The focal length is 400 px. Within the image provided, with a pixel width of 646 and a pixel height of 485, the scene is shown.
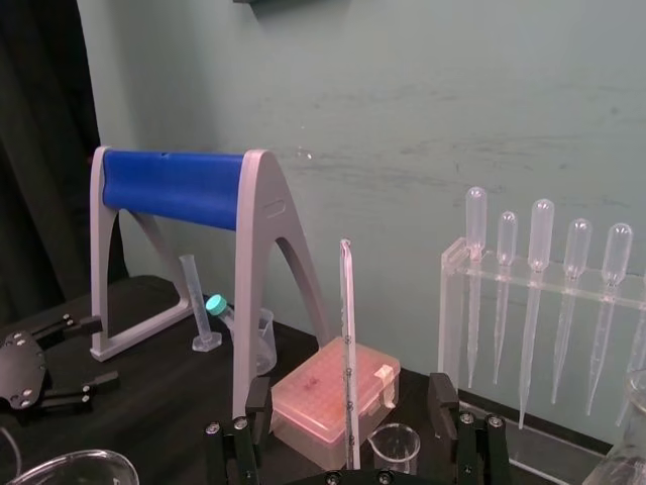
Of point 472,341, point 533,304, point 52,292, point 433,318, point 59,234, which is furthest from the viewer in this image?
point 52,292

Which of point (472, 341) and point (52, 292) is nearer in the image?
point (472, 341)

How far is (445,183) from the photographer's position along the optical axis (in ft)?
2.11

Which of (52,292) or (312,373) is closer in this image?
(312,373)

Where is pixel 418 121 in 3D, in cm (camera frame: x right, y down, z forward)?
(14.6, -20.4, 63.5)

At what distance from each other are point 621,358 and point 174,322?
2.174 feet

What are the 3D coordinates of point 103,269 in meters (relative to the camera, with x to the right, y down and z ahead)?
(-0.294, 0.027, 0.521)

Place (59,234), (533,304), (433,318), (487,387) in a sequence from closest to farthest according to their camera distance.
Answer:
1. (533,304)
2. (487,387)
3. (433,318)
4. (59,234)

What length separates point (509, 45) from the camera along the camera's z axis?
20.54 inches

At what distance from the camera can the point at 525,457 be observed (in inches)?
13.58

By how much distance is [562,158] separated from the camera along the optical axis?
52.9 cm

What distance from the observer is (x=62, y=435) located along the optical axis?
427mm

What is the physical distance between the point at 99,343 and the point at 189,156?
307 mm

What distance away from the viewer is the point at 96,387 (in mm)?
350

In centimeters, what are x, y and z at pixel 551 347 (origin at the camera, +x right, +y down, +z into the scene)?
(34.9, 15.2, 61.2)

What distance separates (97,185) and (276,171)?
0.28 metres

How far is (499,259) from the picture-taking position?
316 millimetres

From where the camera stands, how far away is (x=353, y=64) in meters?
0.67

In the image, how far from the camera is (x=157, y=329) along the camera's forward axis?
0.60 m

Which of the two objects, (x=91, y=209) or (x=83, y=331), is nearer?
(x=83, y=331)

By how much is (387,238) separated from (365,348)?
0.35 metres

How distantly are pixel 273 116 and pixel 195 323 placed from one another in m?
0.45

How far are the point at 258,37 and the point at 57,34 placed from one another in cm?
55.3
